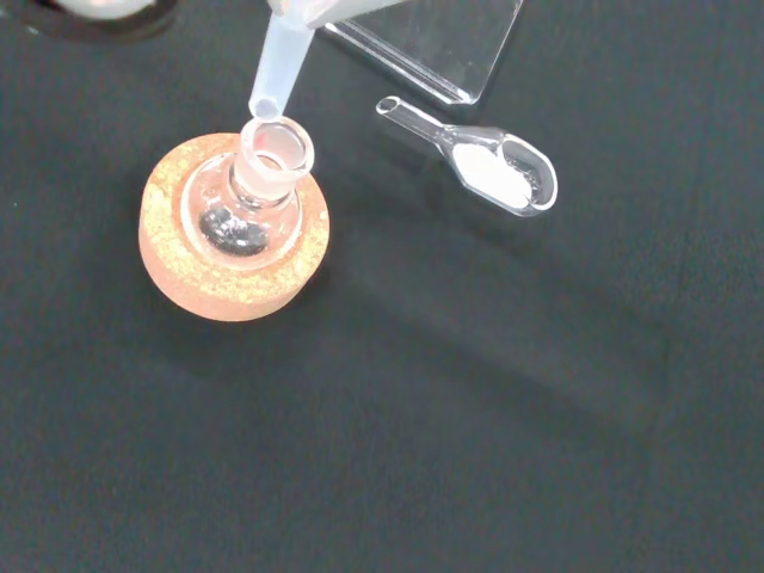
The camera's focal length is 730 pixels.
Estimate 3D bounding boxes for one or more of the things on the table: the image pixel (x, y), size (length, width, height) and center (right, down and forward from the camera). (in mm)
- black round object: [232, 235], [28, 11, 45], [-66, -16, 310] mm
- glass scoop with powder: [498, 166], [104, 31, 23], [46, -69, 386] mm

